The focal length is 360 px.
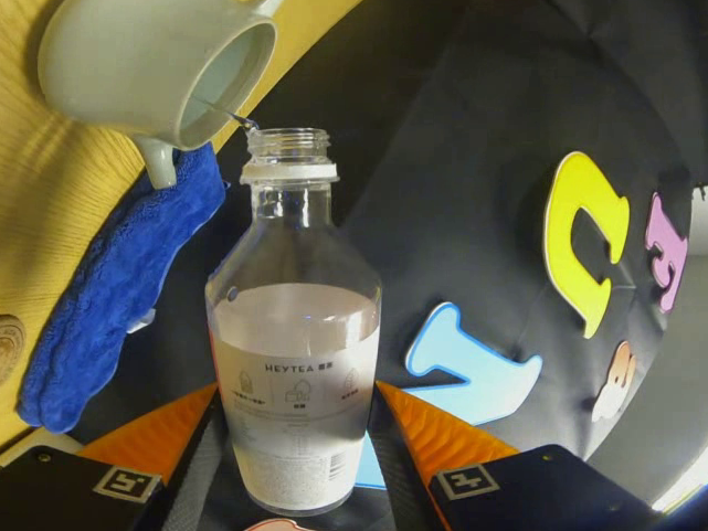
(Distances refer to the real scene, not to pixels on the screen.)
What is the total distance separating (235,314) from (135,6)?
0.11 m

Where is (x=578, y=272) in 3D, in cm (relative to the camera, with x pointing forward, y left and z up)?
(54.0, -41.1, -2.4)

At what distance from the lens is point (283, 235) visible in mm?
105

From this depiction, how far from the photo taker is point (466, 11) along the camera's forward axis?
434 mm

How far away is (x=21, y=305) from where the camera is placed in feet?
0.46

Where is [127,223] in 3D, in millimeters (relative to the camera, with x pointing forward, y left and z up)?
(215, 164, 32)

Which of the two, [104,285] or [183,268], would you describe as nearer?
[104,285]

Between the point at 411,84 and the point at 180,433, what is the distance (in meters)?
0.52

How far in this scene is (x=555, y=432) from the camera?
57.2 centimetres

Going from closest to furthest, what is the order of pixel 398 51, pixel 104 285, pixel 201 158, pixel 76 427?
pixel 104 285 → pixel 201 158 → pixel 76 427 → pixel 398 51

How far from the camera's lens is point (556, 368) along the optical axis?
1.789 feet

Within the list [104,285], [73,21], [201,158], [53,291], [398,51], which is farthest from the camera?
[398,51]

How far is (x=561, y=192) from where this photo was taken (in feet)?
1.72

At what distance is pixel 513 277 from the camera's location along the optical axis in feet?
1.61

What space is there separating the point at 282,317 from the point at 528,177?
543mm

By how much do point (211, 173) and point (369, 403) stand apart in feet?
0.92

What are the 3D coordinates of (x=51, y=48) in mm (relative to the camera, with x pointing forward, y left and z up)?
(54, 89, 75)

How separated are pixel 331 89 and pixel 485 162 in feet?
0.82

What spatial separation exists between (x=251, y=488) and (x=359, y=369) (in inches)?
3.73

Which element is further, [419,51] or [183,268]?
[419,51]

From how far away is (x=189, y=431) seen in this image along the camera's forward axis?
9.6 cm

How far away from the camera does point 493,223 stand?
47.6 cm

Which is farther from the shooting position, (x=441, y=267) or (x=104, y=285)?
(x=441, y=267)
